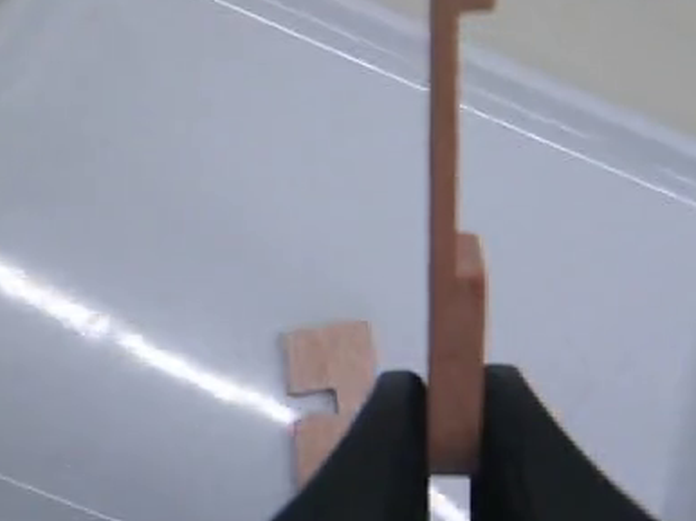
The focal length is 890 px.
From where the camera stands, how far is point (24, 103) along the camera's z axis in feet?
0.952

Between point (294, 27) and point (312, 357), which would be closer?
point (312, 357)

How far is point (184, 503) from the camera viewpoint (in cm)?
25.5

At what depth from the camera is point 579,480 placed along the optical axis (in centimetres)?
8.5

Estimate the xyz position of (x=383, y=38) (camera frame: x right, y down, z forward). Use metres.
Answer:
(0.012, -0.079, 0.312)

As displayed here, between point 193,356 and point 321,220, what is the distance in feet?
0.192

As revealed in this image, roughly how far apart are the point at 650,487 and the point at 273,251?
0.138 m

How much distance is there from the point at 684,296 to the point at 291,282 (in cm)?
13.2

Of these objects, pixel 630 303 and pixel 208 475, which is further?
pixel 630 303

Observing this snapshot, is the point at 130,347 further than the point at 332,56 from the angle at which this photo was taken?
No

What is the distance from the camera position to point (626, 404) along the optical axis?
27.9cm

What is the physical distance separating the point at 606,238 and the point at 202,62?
0.490 feet

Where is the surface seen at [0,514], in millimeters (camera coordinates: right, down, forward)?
(-91, 67, 248)

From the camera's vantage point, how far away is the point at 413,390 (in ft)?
0.356

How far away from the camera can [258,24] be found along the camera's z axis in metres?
0.309

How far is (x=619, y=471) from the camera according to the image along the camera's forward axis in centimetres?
27.2

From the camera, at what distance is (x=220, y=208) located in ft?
0.937

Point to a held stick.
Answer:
(444,103)
